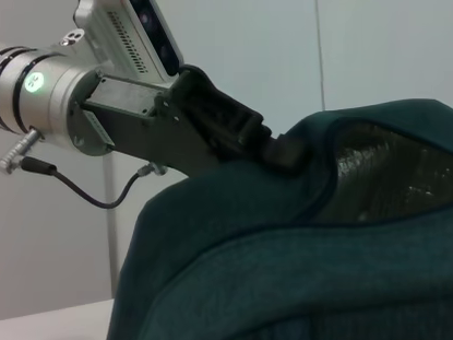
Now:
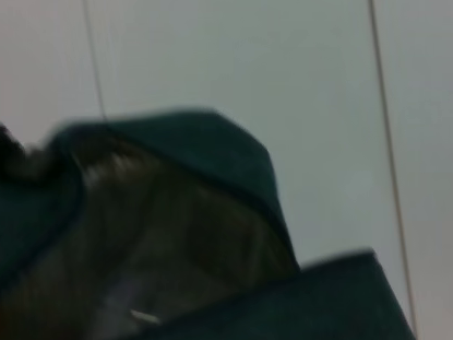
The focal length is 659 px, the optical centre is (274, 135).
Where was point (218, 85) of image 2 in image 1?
[450, 62]
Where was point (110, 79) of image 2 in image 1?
[330, 47]
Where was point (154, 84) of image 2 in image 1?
[376, 56]
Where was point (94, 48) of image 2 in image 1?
[316, 14]
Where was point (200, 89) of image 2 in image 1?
[427, 64]
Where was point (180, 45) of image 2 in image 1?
[410, 15]
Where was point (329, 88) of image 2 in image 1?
out of view
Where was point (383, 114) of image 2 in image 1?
out of view
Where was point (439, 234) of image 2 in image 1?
out of view
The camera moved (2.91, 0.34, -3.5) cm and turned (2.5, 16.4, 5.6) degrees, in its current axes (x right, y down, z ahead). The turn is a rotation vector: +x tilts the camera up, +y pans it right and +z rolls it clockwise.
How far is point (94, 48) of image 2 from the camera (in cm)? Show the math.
Match in image 1: (316, 14)
Lens distortion: small
Without the rotation = (316, 14) rotated by (-2.5, -16.4, -5.6) degrees = (114, 47)
Parallax in x = 114 - 94 = 20 px
Pixels from centre = 114 - 274 = -160 px
Depth = (focal length × move right - pixels from centre × move ahead) / parallax = (659 × 2.91 - (-160) × (-3.5)) / 20 = (1917.69 - 560) / 20 = 1357.69 / 20 = 67.9 cm
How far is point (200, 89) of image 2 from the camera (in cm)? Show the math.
Match in image 1: (427, 64)
Lens distortion: small
Without the rotation = (427, 64) rotated by (-2.5, -16.4, -5.6) degrees = (230, 89)
Parallax in x = 230 - 200 = 30 px
Pixels from centre = 230 - 274 = -44 px
Depth = (focal length × move right - pixels from centre × move ahead) / parallax = (659 × 2.91 - (-44) × (-3.5)) / 30 = (1917.69 - 154) / 30 = 1763.69 / 30 = 58.8 cm
